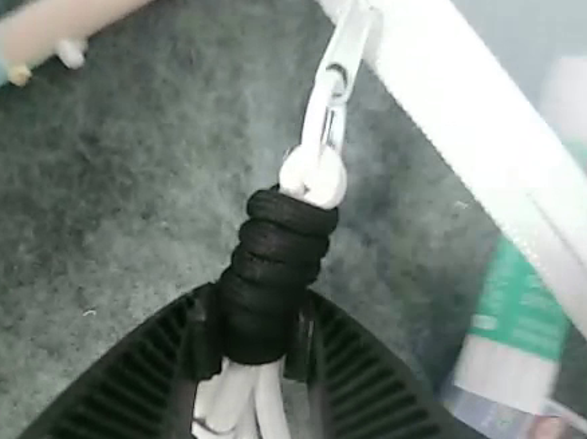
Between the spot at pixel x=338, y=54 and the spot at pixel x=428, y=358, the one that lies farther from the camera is the spot at pixel x=428, y=358.
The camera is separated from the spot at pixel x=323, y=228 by 129 mm.
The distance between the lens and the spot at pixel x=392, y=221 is 168 mm.
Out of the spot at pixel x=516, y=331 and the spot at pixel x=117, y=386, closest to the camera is the spot at pixel x=117, y=386.
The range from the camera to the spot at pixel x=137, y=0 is 160 mm.
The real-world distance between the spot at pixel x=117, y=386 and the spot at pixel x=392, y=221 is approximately 92 mm.
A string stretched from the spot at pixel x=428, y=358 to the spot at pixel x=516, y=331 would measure 26 mm.
